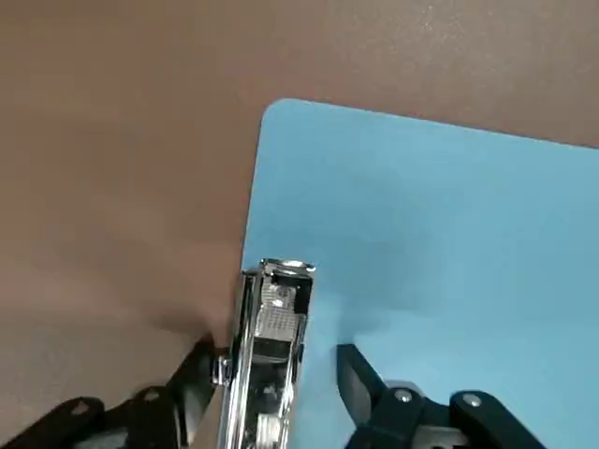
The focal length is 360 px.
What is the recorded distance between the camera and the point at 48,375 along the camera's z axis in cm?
15.2

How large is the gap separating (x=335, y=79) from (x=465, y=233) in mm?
79

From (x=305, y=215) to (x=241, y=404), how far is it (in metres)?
0.079

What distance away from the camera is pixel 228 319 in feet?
0.491

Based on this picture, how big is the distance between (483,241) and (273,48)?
0.112 metres

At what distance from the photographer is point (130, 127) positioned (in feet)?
0.457

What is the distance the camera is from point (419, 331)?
0.491 feet

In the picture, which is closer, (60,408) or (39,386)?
(60,408)

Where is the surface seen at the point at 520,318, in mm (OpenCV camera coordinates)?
(91, 38, 149)

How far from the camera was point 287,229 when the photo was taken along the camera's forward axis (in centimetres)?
14.4

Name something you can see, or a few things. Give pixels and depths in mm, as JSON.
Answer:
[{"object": "clipboard", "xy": [440, 243], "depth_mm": 145}, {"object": "silver clip", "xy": [273, 323], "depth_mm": 141}]

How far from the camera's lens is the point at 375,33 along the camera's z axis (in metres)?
0.135

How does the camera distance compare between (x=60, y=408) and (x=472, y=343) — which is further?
(x=472, y=343)

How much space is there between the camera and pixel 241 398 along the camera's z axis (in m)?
0.143

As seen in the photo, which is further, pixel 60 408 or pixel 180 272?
pixel 180 272

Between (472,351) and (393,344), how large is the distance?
1.31 inches

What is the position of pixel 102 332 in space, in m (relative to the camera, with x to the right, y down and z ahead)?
(-0.082, 0.044, 0.150)

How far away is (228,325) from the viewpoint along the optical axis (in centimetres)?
15.0
